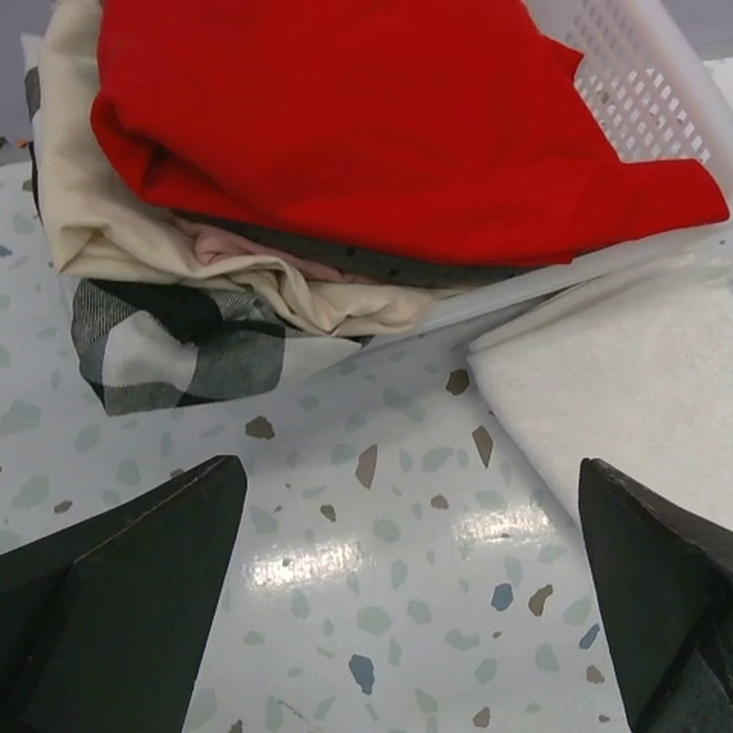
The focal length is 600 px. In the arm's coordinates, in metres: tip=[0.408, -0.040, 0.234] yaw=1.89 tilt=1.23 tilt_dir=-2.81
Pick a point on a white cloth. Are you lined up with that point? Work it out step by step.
White cloth: pixel (661, 397)
Spot straight below the gripper: (430, 553)
Gap right in the image ≈ 0.140 m
Gap up in the image ≈ 0.088 m
Image right, in the arm's axes = (cos(yaw), sin(yaw)) = (cos(1.89), sin(1.89)) = (-0.314, 0.949)
Image up, in the arm's axes = (-sin(yaw), cos(yaw)) = (-0.949, -0.314)
Move = gap right · image right + gap up · image up = 0.140 · (-0.314, 0.949) + 0.088 · (-0.949, -0.314) = (-0.127, 0.105) m
New position = tip + move = (0.408, -0.040) + (-0.127, 0.105) = (0.281, 0.065) m
Length of the move = √((-0.127)² + 0.105²) = 0.165 m
Lined up (within 0.02 m)? 0.165 ≥ 0.02, so no
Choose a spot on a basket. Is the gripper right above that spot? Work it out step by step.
Basket: pixel (677, 93)
Spot straight below the gripper: (430, 553)
Gap right in the image ≈ 0.151 m
Gap up in the image ≈ 0.259 m
Image right, in the arm's axes = (cos(yaw), sin(yaw)) = (cos(1.89), sin(1.89)) = (-0.314, 0.949)
Image up, in the arm's axes = (-sin(yaw), cos(yaw)) = (-0.949, -0.314)
Move = gap right · image right + gap up · image up = 0.151 · (-0.314, 0.949) + 0.259 · (-0.949, -0.314) = (-0.293, 0.062) m
New position = tip + move = (0.408, -0.040) + (-0.293, 0.062) = (0.115, 0.022) m
Length of the move = √((-0.293)² + 0.062²) = 0.299 m
Lined up (within 0.02 m)? 0.299 ≥ 0.02, so no
